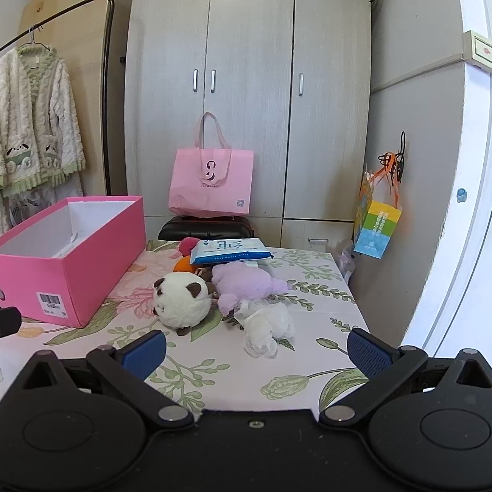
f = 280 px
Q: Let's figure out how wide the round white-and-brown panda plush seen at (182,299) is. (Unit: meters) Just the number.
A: 0.072
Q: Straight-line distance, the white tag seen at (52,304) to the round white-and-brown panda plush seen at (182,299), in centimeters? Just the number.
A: 19.1
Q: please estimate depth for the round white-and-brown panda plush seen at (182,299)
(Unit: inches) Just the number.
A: 13.0
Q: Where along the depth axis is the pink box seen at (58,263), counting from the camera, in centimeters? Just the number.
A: 28.3
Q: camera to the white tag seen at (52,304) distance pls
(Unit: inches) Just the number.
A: 12.2
